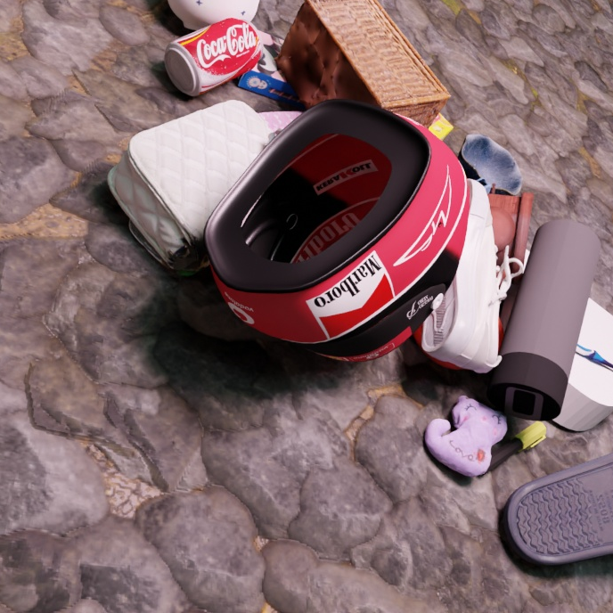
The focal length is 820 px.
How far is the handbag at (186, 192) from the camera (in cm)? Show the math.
Edge pixels: (239, 100), (158, 262)
Physical size ≈ 18.6 cm
Apparent size = √((239 − 158)² + (262 − 100)²) = 181 px
Distance = focal length × physical size / apparent size = 820 × 18.6 / 181 = 84.3 cm
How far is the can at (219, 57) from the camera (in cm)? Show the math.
Edge pixels: (168, 76), (260, 36)
Physical size ≈ 11.6 cm
Apparent size = √((260 − 168)² + (76 − 36)²) = 100 px
Distance = focal length × physical size / apparent size = 820 × 11.6 / 100 = 95.1 cm
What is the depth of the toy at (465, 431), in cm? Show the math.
Edge pixels: (426, 428), (490, 462)
Physical size ≈ 7.9 cm
Apparent size = √((490 − 426)² + (462 − 428)²) = 72 px
Distance = focal length × physical size / apparent size = 820 × 7.9 / 72 = 90.0 cm
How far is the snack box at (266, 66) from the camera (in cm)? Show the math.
Edge pixels: (236, 80), (303, 106)
Physical size ≈ 9.3 cm
Apparent size = √((303 − 236)² + (106 − 80)²) = 72 px
Distance = focal length × physical size / apparent size = 820 × 9.3 / 72 = 105.9 cm
